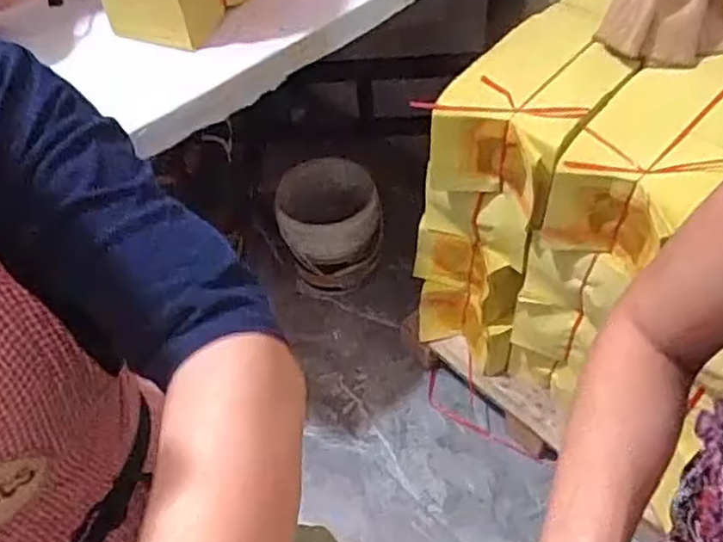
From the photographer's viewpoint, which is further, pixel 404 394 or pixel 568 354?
pixel 404 394

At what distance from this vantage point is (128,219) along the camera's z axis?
390mm

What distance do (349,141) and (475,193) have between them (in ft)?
1.949

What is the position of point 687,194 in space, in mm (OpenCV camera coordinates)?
(443, -103, 951)

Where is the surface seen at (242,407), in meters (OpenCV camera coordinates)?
(-0.055, 0.063, 0.308)

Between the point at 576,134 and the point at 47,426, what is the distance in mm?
876

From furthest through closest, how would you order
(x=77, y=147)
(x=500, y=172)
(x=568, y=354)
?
1. (x=568, y=354)
2. (x=500, y=172)
3. (x=77, y=147)

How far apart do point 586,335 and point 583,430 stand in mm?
857

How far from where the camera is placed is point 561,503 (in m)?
0.379

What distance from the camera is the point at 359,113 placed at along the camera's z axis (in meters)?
1.697

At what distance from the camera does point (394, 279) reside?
1749 mm

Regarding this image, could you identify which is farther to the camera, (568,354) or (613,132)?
(568,354)

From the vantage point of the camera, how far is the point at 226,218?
182.6 cm

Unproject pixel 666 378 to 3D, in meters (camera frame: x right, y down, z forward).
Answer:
(0.177, 0.063, 0.400)

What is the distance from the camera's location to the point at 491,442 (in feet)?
4.831

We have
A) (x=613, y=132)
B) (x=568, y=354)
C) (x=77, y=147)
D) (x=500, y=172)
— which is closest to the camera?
(x=77, y=147)

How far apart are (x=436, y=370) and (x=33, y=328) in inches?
49.32

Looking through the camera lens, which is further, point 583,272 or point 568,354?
point 568,354

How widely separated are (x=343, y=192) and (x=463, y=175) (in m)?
0.668

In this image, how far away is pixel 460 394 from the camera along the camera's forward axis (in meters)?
1.532

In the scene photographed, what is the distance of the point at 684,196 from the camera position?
954 mm

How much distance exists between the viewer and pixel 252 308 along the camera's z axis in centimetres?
37.2

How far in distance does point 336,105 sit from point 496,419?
826 millimetres
